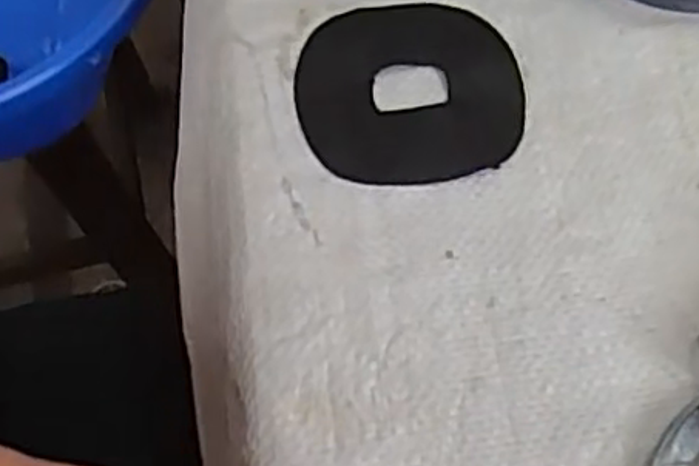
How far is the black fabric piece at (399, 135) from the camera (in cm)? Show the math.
Edge pixels: (293, 94), (526, 95)
True size ≈ 8.5 cm
Apparent size = sqrt((526 - 293)^2 + (95 - 94)^2) = 233 px
Focal length ≈ 950 px
Distance from the camera = focal length * true size / apparent size = 950 * 8.5 / 233 = 34.7 cm
